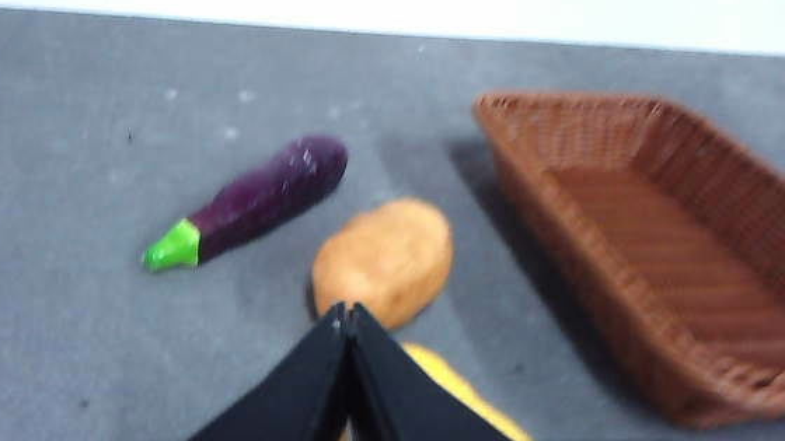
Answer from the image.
Query: Are my fingertips within 72 cm of the basket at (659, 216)?
Result: Yep
Query: Tell me whether the jaws would still fall short of the eggplant once pushed 10 cm along their axis.
Result: Yep
Query: Would you say the eggplant is left or right of the gripper?
Result: Left
